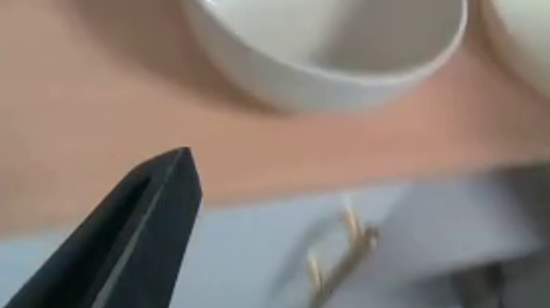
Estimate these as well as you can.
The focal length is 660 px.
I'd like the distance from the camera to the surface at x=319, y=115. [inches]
Around 13.2 in.
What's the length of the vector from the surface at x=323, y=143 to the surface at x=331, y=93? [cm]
Around 4.0 cm.
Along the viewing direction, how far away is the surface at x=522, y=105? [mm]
Around 382 mm.
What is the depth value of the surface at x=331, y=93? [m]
Around 0.292 m.
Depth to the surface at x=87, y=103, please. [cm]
Around 30.3 cm.
